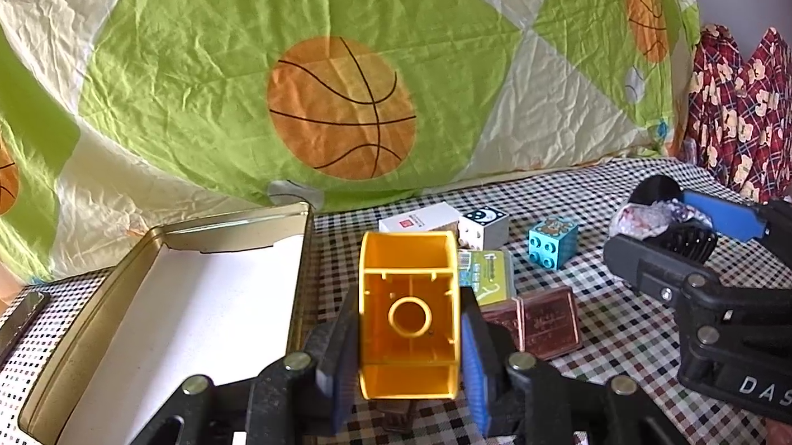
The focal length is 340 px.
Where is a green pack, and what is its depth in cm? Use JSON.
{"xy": [489, 276], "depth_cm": 24.0}
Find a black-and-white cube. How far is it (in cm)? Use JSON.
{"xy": [484, 223], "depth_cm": 30.4}
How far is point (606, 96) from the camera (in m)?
0.450
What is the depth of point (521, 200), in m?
0.410
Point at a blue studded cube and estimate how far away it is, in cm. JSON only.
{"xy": [554, 242], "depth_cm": 26.9}
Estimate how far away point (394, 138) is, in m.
0.364
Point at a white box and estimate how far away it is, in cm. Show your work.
Position in the image: (420, 218)
Endpoints: (388, 217), (459, 216)
Apparent span = sqrt((459 - 388)^2 + (217 - 216)^2) = 71 px
Actual span ≈ 6.9 cm
Depth = focal length * actual span / apparent span = 340 * 6.9 / 71 = 33.0 cm
